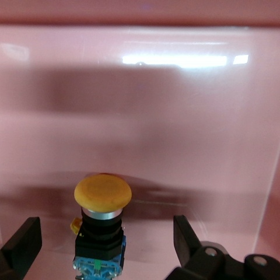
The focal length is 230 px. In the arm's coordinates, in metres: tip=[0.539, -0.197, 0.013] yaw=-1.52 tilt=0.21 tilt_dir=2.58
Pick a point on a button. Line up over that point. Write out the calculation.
Button: at (102, 218)
Spot straight below the gripper: (108, 222)
Gap right in the picture ≈ -0.003 m
Gap up in the picture ≈ 0.009 m
Picture right, in the arm's axes = (cos(yaw), sin(yaw)) = (cos(-1.52), sin(-1.52)) = (0.051, -0.999)
Picture up, in the arm's axes = (-sin(yaw), cos(yaw)) = (0.999, 0.051)
Move = gap right × picture right + gap up × picture up = -0.003 × (0.051, -0.999) + 0.009 × (0.999, 0.051) = (0.009, 0.003) m
New position = tip + move = (0.539, -0.197) + (0.009, 0.003) = (0.548, -0.194) m
Distance to move = √(0.009² + 0.003²) = 0.009 m
Lined up before the move (within 0.02 m)? 0.009 < 0.02, so yes
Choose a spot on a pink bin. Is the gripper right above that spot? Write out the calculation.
Pink bin: at (127, 117)
Spot straight below the gripper: (108, 222)
Gap right in the picture ≈ 0.013 m
Gap up in the picture ≈ 0.074 m
Picture right, in the arm's axes = (cos(yaw), sin(yaw)) = (cos(-1.52), sin(-1.52)) = (0.051, -0.999)
Picture up, in the arm's axes = (-sin(yaw), cos(yaw)) = (0.999, 0.051)
Move = gap right × picture right + gap up × picture up = 0.013 × (0.051, -0.999) + 0.074 × (0.999, 0.051) = (0.075, -0.009) m
New position = tip + move = (0.539, -0.197) + (0.075, -0.009) = (0.614, -0.206) m
Distance to move = √(0.075² + (-0.009)²) = 0.076 m
Lined up (within 0.02 m)? 0.076 ≥ 0.02, so no
